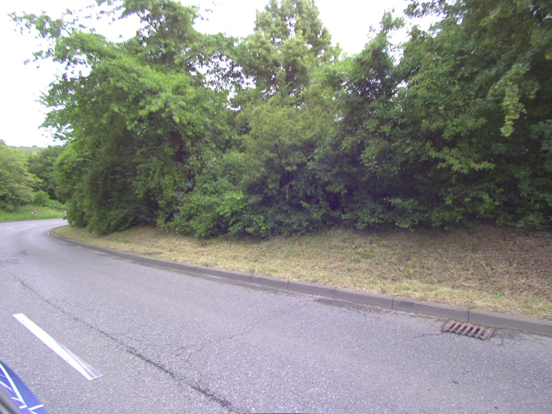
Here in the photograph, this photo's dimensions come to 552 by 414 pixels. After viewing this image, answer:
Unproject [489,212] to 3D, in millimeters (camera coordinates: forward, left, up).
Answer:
(6659, -4164, -109)

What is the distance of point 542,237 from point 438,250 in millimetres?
1711

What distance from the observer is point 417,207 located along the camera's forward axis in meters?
7.25

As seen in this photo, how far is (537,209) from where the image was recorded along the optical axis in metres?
6.36

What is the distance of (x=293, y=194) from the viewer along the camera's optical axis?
31.6 ft

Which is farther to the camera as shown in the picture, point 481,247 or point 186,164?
point 186,164

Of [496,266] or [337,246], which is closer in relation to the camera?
[496,266]

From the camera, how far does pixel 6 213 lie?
1965 inches

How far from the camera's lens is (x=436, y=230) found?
7286 millimetres

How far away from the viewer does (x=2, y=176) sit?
4957 cm

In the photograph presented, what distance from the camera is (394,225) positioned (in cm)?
799

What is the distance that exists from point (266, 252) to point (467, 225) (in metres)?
4.85

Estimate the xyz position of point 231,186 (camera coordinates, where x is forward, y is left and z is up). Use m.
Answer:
(11.24, 1.45, 0.66)

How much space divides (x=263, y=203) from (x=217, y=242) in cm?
212

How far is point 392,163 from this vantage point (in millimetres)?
7273

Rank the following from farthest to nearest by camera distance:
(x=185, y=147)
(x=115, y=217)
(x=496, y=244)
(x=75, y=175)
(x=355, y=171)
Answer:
(x=75, y=175) > (x=115, y=217) > (x=185, y=147) > (x=355, y=171) > (x=496, y=244)

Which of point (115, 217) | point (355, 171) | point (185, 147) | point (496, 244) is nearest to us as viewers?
point (496, 244)

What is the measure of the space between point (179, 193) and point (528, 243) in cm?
1080

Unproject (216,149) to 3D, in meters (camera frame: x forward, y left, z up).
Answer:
(14.38, 2.47, 2.32)

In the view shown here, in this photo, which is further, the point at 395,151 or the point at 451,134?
the point at 395,151

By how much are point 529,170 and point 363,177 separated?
322 cm

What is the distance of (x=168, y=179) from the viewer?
13.0 metres

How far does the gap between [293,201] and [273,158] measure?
135 centimetres
